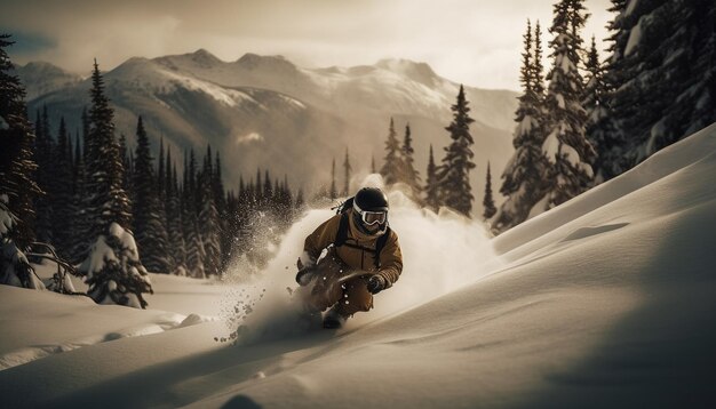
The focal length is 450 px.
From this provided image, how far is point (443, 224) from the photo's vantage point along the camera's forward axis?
9992mm

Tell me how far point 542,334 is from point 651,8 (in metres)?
18.6

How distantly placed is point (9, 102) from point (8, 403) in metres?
15.8

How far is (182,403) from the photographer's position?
3703 millimetres

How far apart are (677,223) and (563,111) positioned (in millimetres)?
24836

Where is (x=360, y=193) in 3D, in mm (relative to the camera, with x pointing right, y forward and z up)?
(38, 5934, 144)

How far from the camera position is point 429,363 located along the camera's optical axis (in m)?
2.92

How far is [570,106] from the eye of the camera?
2705 centimetres

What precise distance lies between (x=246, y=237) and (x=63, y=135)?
2752 cm

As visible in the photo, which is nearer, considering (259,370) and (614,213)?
(259,370)

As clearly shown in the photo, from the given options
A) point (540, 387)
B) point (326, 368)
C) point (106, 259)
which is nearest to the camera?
point (540, 387)

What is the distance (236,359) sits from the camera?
4777mm

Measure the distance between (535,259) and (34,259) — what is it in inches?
1545

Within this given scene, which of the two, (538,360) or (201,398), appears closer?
(538,360)

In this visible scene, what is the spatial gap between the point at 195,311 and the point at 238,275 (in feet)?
62.7

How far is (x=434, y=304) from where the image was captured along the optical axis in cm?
487

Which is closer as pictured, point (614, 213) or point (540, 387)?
point (540, 387)

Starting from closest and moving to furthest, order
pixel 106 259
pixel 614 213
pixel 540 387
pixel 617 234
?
pixel 540 387
pixel 617 234
pixel 614 213
pixel 106 259

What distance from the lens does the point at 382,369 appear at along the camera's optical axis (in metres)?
2.94

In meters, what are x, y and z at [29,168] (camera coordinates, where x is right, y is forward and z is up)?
(-12.30, 16.73, 1.35)

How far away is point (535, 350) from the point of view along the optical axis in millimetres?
2674

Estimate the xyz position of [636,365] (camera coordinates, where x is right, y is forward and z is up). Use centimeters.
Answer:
(139, 224, -80)

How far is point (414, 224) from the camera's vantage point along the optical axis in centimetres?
905
